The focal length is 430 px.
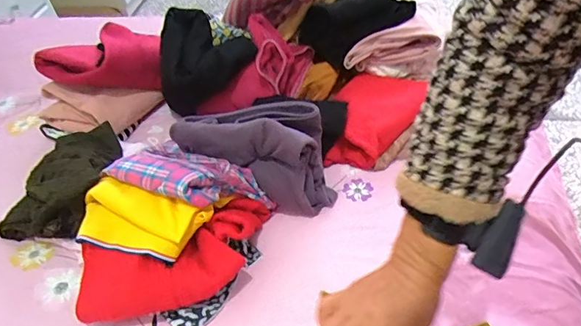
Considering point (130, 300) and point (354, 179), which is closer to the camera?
point (130, 300)

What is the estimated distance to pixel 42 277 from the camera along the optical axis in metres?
0.617

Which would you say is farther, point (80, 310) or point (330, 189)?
point (330, 189)

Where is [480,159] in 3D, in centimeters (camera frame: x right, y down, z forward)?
(15.5, -0.3, 35.3)

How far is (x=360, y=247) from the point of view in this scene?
62.6 cm

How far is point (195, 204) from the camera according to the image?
56.8cm

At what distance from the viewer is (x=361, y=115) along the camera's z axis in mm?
725

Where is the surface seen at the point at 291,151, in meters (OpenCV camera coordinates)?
(0.001, -0.016, 0.592)

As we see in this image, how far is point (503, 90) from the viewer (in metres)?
0.331

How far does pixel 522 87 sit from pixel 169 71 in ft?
1.772

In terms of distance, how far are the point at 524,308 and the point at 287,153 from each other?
361 millimetres

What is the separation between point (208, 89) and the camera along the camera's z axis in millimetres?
778

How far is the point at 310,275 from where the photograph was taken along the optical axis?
1.991ft

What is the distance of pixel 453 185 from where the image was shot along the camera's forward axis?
36.4 cm

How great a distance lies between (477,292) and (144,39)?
2.440ft

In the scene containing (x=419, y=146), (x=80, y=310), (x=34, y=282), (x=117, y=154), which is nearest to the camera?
(x=419, y=146)

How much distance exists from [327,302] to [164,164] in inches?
12.23

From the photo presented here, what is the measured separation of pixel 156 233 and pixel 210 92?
1.014 ft

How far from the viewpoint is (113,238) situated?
0.575 m

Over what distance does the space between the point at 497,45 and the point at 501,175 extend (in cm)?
11.5

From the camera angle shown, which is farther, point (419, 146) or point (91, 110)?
point (91, 110)

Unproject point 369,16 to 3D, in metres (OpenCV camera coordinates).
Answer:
(0.152, -0.280, 0.823)

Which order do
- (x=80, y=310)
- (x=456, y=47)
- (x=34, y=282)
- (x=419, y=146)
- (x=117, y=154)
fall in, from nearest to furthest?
(x=456, y=47)
(x=419, y=146)
(x=80, y=310)
(x=34, y=282)
(x=117, y=154)
